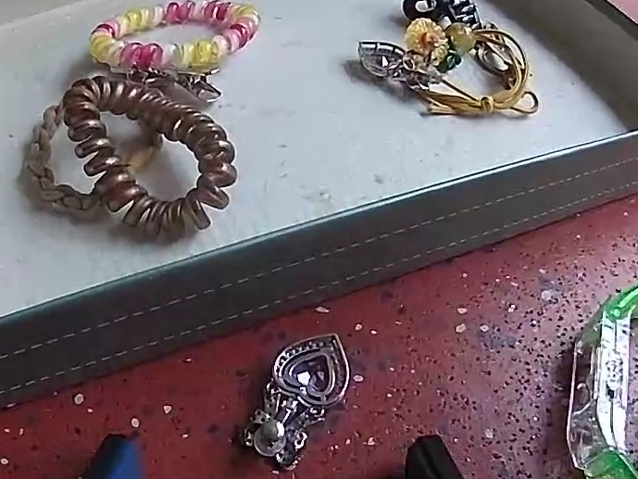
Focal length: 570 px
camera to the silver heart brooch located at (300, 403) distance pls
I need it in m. 0.131 m.
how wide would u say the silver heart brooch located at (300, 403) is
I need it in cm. 1.6 cm.
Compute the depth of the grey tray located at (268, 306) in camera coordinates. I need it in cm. 14.1 cm.
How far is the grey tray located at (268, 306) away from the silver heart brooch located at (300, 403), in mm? 26 mm.
